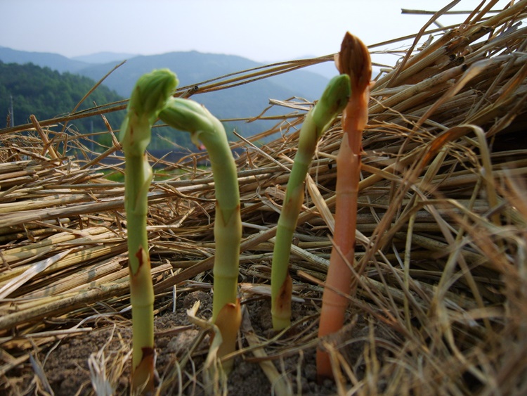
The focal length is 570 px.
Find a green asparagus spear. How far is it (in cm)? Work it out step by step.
Position in the image: (225, 212)
Edge pixels: (199, 104), (231, 366)
Size in pixels = √((231 - 199)² + (366 - 104)²) = 264 px
Actual size ≈ 16.0 cm
Distance from the camera = focal length · actual size / size in pixels = 570 · 16.0 / 264 = 34.5 cm
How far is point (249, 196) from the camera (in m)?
0.365
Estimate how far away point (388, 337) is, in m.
0.349
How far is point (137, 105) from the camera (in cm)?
34.5
